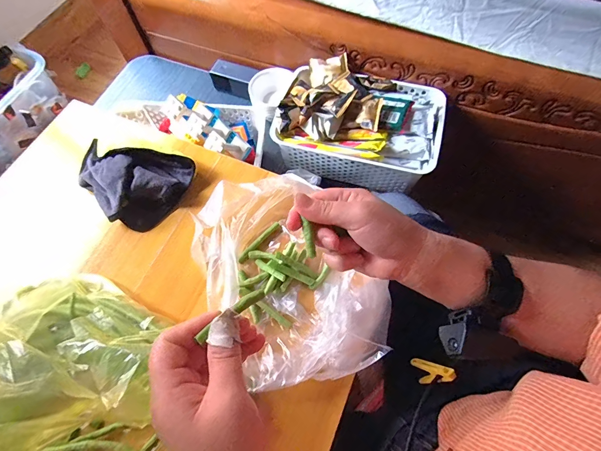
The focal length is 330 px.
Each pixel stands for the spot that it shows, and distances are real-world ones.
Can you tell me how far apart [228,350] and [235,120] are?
54.8cm

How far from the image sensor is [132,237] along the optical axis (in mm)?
458

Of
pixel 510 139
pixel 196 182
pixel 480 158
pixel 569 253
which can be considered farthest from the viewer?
pixel 569 253

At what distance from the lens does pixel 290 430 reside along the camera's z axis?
1.159 feet

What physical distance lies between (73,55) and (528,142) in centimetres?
158.7

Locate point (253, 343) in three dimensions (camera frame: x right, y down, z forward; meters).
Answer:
(-0.039, 0.097, 0.269)

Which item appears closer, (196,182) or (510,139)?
(196,182)

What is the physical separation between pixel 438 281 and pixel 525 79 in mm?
509

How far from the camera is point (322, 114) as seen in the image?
58.9 cm

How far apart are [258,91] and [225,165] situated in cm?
31.6

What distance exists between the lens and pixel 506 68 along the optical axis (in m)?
0.59

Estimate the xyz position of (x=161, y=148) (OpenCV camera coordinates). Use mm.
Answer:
(-211, -117, 492)

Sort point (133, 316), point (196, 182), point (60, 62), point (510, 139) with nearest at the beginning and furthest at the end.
point (133, 316) < point (196, 182) < point (510, 139) < point (60, 62)

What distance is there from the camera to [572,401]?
230 millimetres

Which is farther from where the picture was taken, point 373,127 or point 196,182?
point 373,127

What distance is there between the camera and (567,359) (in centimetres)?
32.9

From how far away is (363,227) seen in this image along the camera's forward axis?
11.15 inches

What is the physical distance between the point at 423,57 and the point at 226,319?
63.9 cm

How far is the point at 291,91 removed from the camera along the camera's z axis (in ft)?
2.13

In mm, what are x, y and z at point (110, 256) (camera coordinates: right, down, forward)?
(-262, 43, 449)

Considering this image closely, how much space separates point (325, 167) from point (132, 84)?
582 millimetres

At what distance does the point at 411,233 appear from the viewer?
0.29 metres

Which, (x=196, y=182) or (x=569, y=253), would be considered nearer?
(x=196, y=182)
